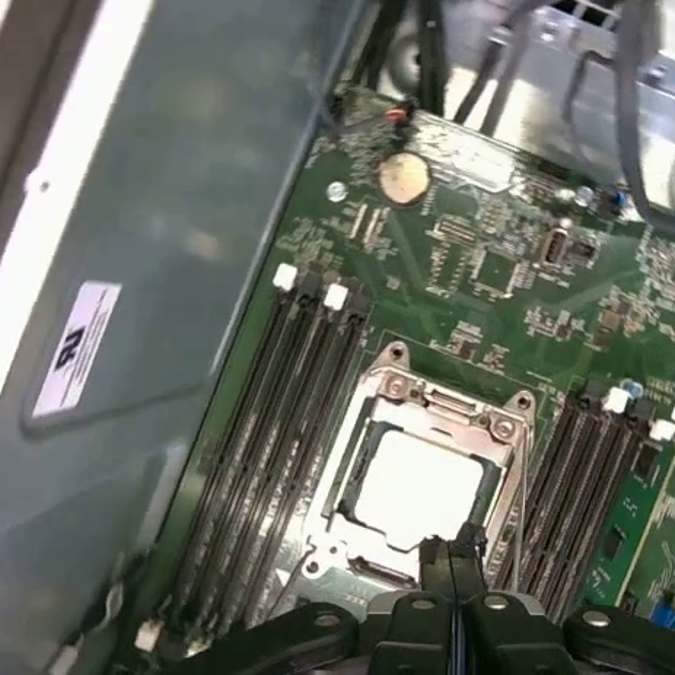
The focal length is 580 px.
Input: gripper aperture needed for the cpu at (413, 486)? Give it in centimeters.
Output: roughly 4.4 centimeters
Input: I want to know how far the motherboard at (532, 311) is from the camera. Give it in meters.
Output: It's 0.239 meters away.
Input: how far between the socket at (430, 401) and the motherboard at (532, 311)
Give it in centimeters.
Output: About 5.6 centimeters, straight-line.
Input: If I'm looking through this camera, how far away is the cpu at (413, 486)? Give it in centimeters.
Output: Approximately 23.0 centimeters.
